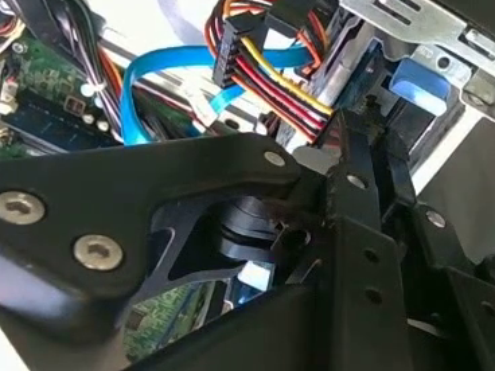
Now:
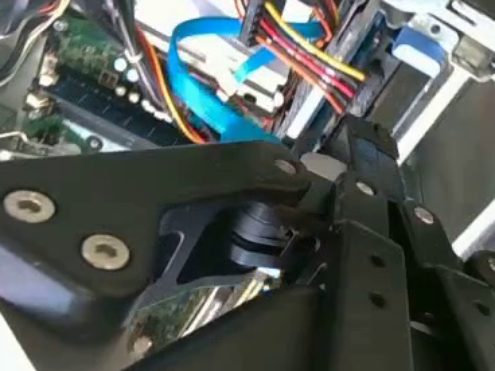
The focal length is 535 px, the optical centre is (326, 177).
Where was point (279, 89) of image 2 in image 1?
[261, 119]
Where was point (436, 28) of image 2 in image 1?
[444, 62]
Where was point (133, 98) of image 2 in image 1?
[102, 127]
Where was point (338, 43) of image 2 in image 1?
[326, 73]
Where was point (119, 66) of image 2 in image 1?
[85, 92]
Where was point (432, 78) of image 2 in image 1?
[437, 117]
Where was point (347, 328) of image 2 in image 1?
on the gripper
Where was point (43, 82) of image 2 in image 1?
[1, 110]
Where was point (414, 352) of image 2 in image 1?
on the gripper
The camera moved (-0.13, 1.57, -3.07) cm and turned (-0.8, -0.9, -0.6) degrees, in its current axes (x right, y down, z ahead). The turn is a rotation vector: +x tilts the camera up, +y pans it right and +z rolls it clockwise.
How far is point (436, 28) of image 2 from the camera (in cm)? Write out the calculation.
Same point in image 1: (444, 62)
Lens distortion: small
Without the rotation = (444, 62) rotated by (0.8, 0.9, 0.6) degrees = (454, 55)
Shift in y = 55 − 28 = 27 px
Pixels from centre = 55 − 177 = -122 px
Depth = (focal length × move down − pixels from centre × move ahead) ÷ shift = (535 × 1.57 − (-122) × (-3.07)) ÷ 27 = (839.95 − 374.54) ÷ 27 = 465.41 ÷ 27 = 17.2 cm
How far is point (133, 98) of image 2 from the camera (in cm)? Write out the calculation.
Same point in image 1: (102, 127)
Lens distortion: small
Without the rotation = (102, 127) rotated by (0.8, 0.9, 0.6) degrees = (112, 118)
Shift in x = 112 − 133 = -21 px
Pixels from centre = 112 − 326 = -214 px
Depth = (focal length × move right − pixels from centre × move ahead) ÷ shift = (535 × (-0.13) − (-214) × (-3.07)) ÷ (-21) = (-69.55 − 656.98) ÷ (-21) = -726.53 ÷ (-21) = 34.6 cm
